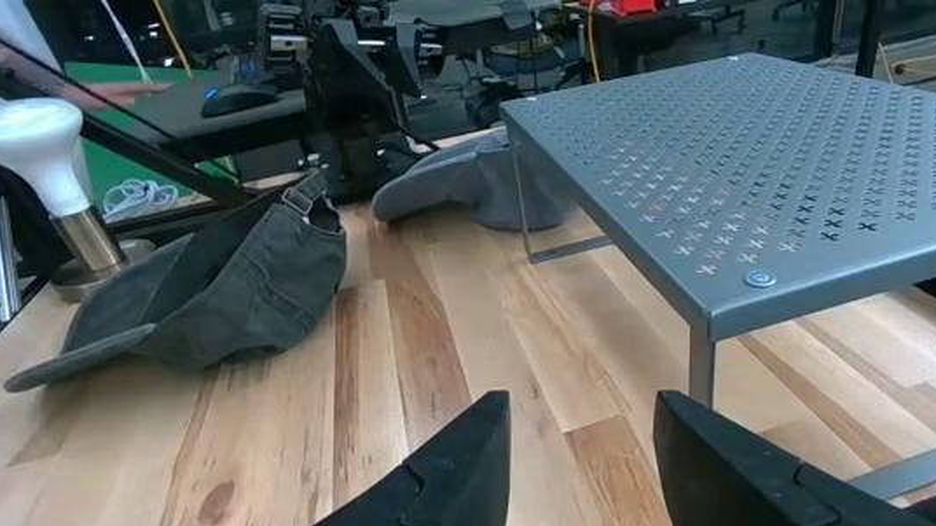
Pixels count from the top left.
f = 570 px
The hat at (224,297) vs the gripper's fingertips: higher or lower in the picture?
higher
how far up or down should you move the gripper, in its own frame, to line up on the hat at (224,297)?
down: 6.7 centimetres
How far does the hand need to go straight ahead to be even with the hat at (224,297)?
26.3 centimetres
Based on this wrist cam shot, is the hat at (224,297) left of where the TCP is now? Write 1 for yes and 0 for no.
1
